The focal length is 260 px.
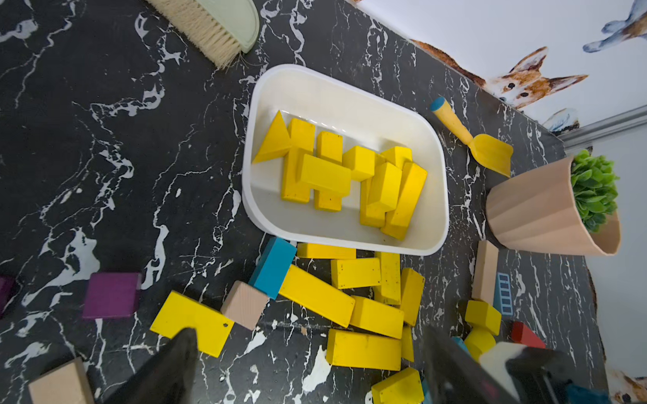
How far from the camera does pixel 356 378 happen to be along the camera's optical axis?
0.291 meters

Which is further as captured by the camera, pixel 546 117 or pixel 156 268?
pixel 546 117

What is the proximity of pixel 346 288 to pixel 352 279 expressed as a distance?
0.012m

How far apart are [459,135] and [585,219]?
194 millimetres

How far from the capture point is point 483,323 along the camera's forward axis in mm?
360

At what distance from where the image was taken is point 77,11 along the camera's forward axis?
230mm

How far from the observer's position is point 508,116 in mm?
569

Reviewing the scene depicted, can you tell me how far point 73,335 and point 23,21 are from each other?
0.254 m

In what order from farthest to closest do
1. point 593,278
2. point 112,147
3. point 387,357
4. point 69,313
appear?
point 593,278 > point 387,357 > point 112,147 > point 69,313

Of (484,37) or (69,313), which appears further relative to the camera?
(484,37)

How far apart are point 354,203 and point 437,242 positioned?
103 millimetres

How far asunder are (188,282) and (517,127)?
2.219ft

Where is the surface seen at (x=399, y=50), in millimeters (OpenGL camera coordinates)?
(128, 240, -440)

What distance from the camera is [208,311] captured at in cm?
22.3

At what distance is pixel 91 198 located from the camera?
21.0cm

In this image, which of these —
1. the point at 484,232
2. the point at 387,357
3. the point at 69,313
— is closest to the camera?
the point at 69,313

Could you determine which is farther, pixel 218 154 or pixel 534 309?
pixel 534 309

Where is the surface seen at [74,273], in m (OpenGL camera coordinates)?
(-0.196, -0.053, -0.197)

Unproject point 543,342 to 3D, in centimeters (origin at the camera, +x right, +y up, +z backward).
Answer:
(36.8, -22.2, -46.1)

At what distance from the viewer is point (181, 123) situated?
25.5 centimetres

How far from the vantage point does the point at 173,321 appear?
8.27 inches

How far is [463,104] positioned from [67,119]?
1.871 feet

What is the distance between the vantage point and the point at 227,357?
0.236 m
